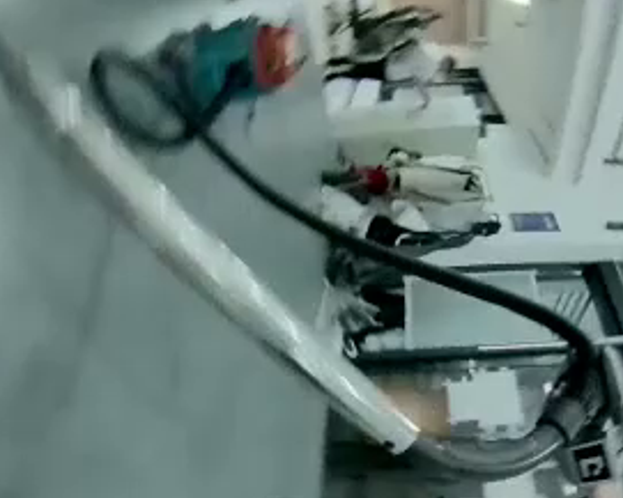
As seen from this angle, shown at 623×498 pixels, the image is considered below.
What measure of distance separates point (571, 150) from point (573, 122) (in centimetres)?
32.9

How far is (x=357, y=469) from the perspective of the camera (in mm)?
2216

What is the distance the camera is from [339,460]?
7.563ft

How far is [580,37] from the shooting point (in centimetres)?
247.4

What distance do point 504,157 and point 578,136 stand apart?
3.246 feet

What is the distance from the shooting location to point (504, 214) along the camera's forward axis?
128.71 inches

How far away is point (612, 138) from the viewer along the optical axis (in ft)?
10.377

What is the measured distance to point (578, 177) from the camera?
134.46 inches

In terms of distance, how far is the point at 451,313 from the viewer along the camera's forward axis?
118.71 inches

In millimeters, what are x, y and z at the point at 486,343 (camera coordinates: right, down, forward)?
(1486, 766, 2648)

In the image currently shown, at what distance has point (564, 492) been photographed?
5.297 feet

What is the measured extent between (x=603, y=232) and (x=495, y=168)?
1463 mm

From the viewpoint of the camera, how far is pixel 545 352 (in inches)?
95.79

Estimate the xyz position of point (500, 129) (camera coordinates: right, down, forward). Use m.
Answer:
(2.551, -1.793, 4.502)

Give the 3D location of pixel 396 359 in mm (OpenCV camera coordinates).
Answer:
(707, 918, 2761)

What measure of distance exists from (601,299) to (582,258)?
48.7 centimetres
